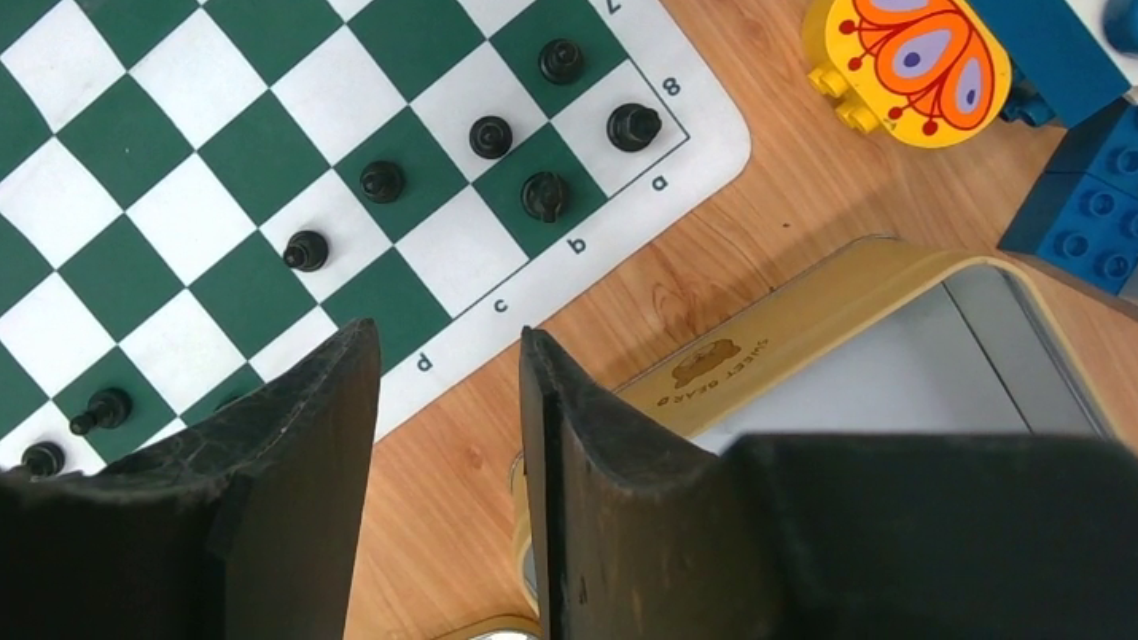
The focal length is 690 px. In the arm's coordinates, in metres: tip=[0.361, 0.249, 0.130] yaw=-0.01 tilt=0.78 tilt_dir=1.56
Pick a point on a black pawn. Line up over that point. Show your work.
Black pawn: at (632, 123)
Where the gripper would land: (461, 272)
Offset right in the picture ≈ 0.058 m
Offset up in the picture ≈ 0.053 m
Picture right, in the arm's axes = (cos(yaw), sin(yaw)) = (cos(-0.01), sin(-0.01)) = (1.000, -0.010)
Picture up, in the arm's axes = (-sin(yaw), cos(yaw)) = (0.010, 1.000)
Move = offset right * picture right + offset up * picture up = 0.058 * (1.000, -0.010) + 0.053 * (0.010, 1.000) = (0.059, 0.052) m
Target = tip + move = (0.361, 0.249) + (0.059, 0.052) = (0.420, 0.301) m
Length of the move = sqrt(0.059^2 + 0.052^2) = 0.079 m
Already lined up (within 0.02 m)? 0.079 >= 0.02, so no
